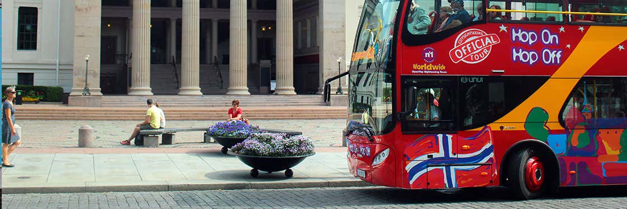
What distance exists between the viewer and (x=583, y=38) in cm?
1112

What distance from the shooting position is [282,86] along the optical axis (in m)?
45.2

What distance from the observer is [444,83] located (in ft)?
33.9

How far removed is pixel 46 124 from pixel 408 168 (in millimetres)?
24615

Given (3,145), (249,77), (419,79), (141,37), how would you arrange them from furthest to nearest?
(249,77)
(141,37)
(3,145)
(419,79)

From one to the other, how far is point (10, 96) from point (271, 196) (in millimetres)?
6156

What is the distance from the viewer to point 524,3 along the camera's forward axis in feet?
35.7

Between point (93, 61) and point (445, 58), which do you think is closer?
point (445, 58)

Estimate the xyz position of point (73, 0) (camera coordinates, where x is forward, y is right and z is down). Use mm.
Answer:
(45844, -16900, -7336)

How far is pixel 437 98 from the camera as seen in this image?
10.3m

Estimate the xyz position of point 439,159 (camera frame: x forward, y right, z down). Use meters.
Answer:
(10.38, 2.01, 0.88)

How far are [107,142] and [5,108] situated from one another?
25.2 ft

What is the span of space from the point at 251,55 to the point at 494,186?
46007mm

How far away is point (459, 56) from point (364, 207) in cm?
286

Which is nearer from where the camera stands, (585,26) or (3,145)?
(585,26)

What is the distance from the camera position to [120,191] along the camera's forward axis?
38.6 feet

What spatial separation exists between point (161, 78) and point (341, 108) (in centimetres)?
1807

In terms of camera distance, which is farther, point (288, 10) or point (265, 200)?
point (288, 10)

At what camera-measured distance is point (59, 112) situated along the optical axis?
34.8m

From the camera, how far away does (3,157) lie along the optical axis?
13.7 meters

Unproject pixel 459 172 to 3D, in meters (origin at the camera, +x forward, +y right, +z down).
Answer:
(10.46, 2.34, 1.09)

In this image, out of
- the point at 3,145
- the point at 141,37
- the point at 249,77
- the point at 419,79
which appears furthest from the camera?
the point at 249,77

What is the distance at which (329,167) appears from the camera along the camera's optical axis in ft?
48.8
